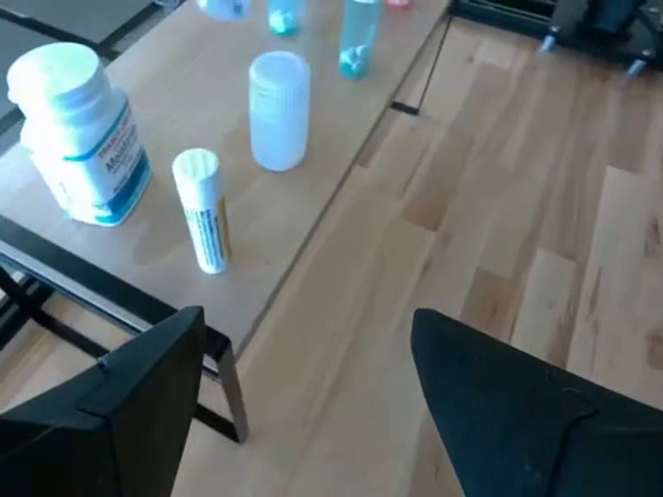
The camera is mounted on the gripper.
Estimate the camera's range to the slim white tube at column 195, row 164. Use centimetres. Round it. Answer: The camera is separated from the slim white tube at column 195, row 164 by 17 cm.
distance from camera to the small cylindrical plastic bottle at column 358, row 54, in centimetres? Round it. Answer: The small cylindrical plastic bottle at column 358, row 54 appears at a camera distance of 31 cm.
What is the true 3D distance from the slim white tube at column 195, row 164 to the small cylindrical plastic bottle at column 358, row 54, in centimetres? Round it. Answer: The estimated distance from the small cylindrical plastic bottle at column 358, row 54 to the slim white tube at column 195, row 164 is 19 cm.
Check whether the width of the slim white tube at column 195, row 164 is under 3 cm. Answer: Yes
